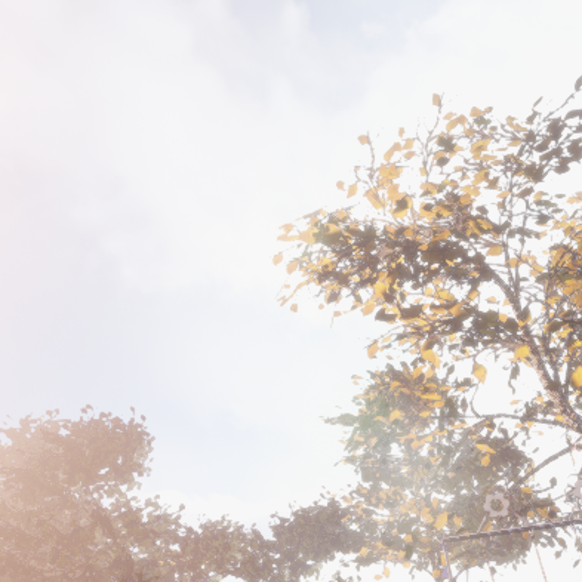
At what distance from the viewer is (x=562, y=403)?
25265 mm

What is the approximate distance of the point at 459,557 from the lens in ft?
153

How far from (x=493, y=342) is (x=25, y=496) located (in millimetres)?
43226

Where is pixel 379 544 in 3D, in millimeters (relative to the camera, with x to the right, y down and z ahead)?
(8194, 23115, 40186)

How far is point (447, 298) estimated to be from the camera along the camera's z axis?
989 inches

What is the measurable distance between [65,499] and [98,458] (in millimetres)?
4568

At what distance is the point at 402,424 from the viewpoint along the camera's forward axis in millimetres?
47753

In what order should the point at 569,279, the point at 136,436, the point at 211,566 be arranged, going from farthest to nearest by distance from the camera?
the point at 211,566 > the point at 136,436 > the point at 569,279

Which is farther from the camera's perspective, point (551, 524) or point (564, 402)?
point (564, 402)

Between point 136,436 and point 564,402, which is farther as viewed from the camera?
point 136,436

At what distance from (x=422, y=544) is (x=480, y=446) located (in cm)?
2068

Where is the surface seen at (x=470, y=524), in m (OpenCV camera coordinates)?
(9.82, 12.81, 23.99)

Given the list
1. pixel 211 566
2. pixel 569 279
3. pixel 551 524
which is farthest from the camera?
pixel 211 566

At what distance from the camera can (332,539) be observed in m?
42.3

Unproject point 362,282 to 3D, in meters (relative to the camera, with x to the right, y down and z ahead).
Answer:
(3.86, -0.28, 24.99)

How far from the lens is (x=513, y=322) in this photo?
79.7ft

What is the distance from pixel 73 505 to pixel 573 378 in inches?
1790

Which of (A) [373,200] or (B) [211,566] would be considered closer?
(A) [373,200]

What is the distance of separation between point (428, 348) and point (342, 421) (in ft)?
98.3

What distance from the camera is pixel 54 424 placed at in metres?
66.1

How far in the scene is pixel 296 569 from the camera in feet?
149

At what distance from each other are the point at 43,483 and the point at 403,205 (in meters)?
41.4

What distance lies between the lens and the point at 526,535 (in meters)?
30.0
